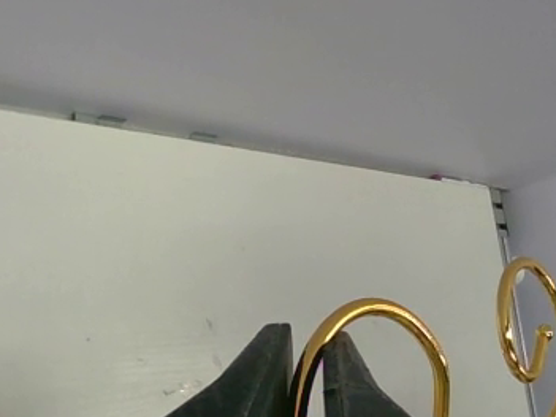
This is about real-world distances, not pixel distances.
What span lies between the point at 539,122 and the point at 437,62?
0.22 metres

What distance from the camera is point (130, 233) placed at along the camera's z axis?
0.53 metres

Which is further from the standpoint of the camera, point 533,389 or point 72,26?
point 533,389

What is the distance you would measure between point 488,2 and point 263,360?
40.4 centimetres

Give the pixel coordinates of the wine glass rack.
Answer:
(377,305)

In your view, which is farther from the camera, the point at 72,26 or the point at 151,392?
the point at 151,392

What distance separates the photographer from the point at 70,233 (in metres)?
0.50

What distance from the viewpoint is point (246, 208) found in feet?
2.02

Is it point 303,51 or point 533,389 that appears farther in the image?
point 533,389

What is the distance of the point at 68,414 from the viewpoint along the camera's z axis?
46.1cm

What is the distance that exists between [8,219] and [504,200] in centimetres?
71.4

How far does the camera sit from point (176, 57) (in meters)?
0.49

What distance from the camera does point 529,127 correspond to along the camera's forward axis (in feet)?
2.34

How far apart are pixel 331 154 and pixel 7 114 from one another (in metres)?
0.33

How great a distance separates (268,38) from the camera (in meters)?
0.48

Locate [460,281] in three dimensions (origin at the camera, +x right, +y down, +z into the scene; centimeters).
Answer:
(22.2, 8.9, 81.4)

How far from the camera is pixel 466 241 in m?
0.85

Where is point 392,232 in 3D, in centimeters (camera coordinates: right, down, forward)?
(12.7, 2.7, 74.8)
